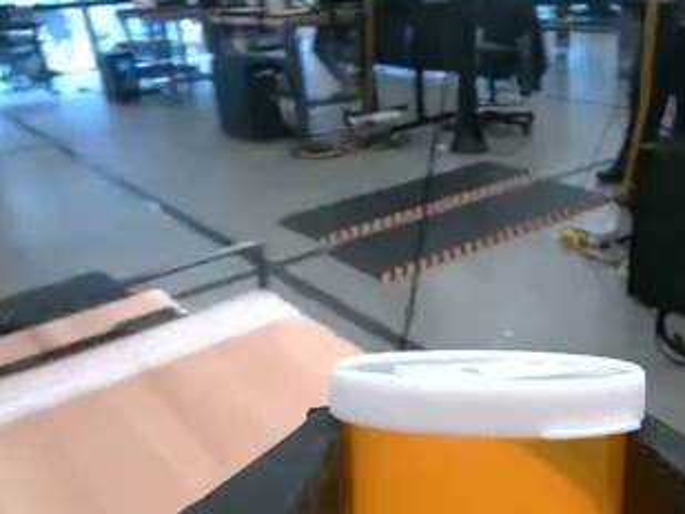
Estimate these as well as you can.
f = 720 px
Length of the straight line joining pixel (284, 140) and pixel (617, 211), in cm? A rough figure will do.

My estimate is 248 centimeters.

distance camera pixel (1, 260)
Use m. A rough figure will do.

About 3.42 meters.

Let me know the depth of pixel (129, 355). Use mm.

Close to 417 millimeters.

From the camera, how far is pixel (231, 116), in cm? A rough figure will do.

Roughly 502 centimeters.

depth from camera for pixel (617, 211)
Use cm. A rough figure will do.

322 centimeters, roughly.

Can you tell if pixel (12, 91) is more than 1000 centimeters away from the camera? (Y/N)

N.

